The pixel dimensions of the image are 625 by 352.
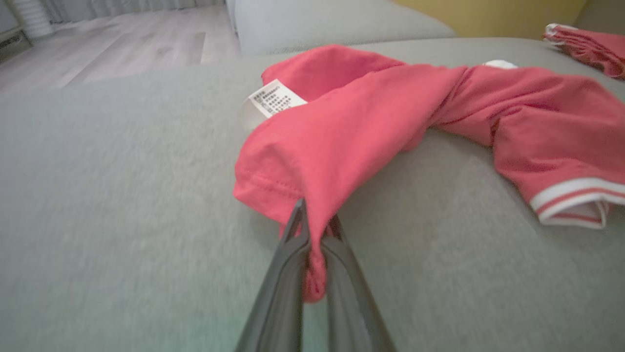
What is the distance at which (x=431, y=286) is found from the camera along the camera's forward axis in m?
0.123

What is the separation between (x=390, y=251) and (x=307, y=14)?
0.694 meters

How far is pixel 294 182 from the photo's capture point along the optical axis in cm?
11.0

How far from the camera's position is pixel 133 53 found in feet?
5.157

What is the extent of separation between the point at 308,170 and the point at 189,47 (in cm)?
197.1

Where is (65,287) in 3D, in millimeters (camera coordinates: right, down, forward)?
(-128, 52, 117)

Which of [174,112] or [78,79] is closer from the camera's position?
[174,112]

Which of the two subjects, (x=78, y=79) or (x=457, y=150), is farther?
(x=78, y=79)

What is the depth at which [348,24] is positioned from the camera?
57.9cm

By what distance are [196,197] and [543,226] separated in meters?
0.223

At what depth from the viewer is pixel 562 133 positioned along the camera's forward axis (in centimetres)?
14.4

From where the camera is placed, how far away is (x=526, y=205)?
154mm

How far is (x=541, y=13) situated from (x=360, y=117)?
0.823 m

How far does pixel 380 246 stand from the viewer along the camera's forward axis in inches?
5.30

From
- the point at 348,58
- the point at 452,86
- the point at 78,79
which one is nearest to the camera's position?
the point at 452,86

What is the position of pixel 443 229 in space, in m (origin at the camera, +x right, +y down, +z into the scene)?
(0.079, 0.025, 0.142)

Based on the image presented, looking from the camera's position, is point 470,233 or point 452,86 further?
point 452,86

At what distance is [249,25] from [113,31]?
7.545ft

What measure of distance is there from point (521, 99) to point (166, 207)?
24.6cm

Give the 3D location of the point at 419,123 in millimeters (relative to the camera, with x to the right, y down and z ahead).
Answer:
(67, -39, 149)

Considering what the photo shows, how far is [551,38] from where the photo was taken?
380 mm

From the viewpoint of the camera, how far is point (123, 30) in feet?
6.740

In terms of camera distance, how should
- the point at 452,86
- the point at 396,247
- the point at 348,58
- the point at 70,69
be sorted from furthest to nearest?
the point at 70,69 → the point at 348,58 → the point at 452,86 → the point at 396,247
